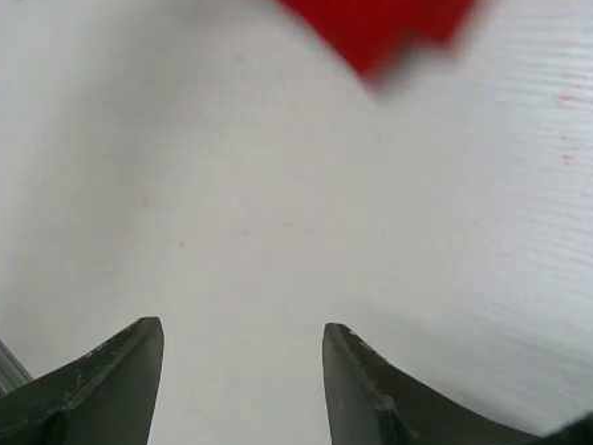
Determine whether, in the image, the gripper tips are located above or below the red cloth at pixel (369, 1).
below
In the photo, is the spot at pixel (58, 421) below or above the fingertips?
below
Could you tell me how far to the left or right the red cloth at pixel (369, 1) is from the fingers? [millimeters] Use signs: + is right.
56
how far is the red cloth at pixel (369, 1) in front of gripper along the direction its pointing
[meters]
0.174
